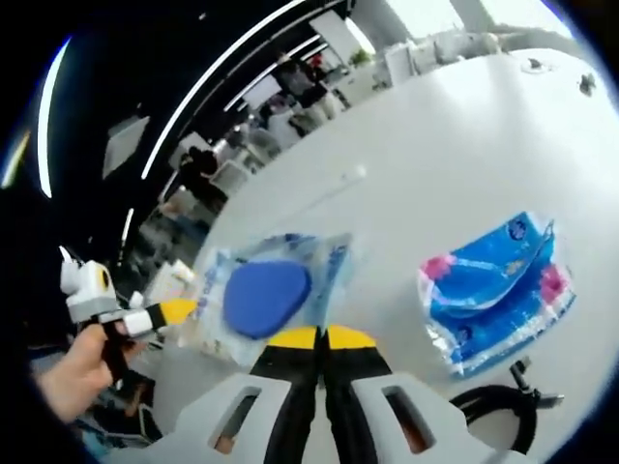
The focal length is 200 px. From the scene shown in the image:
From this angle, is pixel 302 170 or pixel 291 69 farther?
pixel 291 69

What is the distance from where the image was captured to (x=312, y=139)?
737mm

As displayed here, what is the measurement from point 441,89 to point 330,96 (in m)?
2.223

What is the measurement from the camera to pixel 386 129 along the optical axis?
1.382 ft

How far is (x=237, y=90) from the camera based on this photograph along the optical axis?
3408 millimetres

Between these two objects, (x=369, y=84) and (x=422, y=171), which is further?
(x=369, y=84)

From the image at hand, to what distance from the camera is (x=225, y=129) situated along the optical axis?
366.0 cm

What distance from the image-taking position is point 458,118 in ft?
0.912

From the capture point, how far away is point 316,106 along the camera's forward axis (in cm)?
219.8

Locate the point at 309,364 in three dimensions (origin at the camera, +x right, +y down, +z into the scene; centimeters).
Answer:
(-0.4, 5.2, 7.1)

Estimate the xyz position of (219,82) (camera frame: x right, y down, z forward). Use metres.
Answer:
(-2.182, -3.354, 3.113)

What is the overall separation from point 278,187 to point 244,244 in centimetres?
21.3

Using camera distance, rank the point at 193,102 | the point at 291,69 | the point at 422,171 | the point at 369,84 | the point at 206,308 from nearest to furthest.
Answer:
the point at 206,308, the point at 422,171, the point at 291,69, the point at 369,84, the point at 193,102

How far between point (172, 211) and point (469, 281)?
176.77 inches

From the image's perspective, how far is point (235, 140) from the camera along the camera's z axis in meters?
3.116

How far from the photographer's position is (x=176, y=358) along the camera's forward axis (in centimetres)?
37.3

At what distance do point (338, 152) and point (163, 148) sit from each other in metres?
4.973
